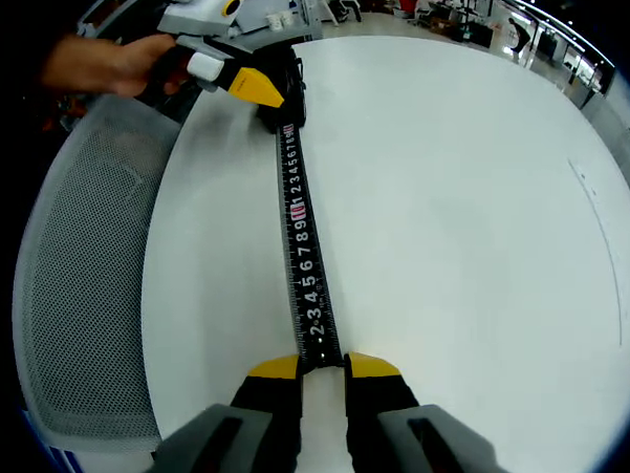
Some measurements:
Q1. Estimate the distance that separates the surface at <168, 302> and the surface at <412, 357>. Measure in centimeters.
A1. It's about 19.9 cm.

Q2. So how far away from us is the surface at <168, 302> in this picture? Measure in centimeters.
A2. Its depth is about 16.0 cm.

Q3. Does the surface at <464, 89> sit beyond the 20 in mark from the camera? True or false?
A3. false

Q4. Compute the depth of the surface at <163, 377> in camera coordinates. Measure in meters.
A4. Roughly 0.132 m from the viewpoint.

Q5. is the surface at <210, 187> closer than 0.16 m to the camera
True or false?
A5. false

